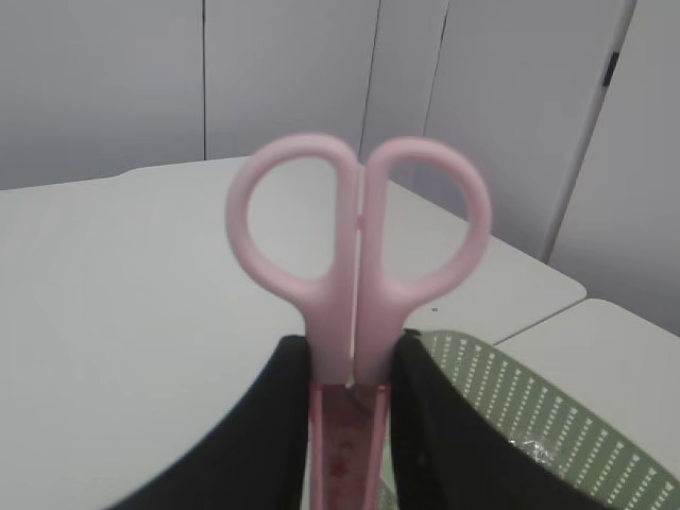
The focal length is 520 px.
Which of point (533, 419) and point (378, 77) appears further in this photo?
point (378, 77)

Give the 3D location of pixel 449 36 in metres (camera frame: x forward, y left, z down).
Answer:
(0.968, -0.202, -0.371)

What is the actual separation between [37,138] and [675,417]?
0.908 m

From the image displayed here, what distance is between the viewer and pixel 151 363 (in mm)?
473

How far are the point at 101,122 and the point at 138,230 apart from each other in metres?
0.272

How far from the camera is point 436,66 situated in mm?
1005

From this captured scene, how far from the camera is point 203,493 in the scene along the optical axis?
0.064m

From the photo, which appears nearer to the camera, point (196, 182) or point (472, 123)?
point (196, 182)

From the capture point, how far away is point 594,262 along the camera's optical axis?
83.0 cm

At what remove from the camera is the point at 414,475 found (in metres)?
0.087

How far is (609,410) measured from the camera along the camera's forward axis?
0.503 metres

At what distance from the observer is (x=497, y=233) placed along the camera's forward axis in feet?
3.153

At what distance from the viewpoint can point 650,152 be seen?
734 mm

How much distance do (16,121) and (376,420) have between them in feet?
2.822

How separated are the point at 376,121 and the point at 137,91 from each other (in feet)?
1.677

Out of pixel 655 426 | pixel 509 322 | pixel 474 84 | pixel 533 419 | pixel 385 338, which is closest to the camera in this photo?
pixel 385 338

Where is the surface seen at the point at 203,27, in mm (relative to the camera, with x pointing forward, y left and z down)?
(892, 231, -358)

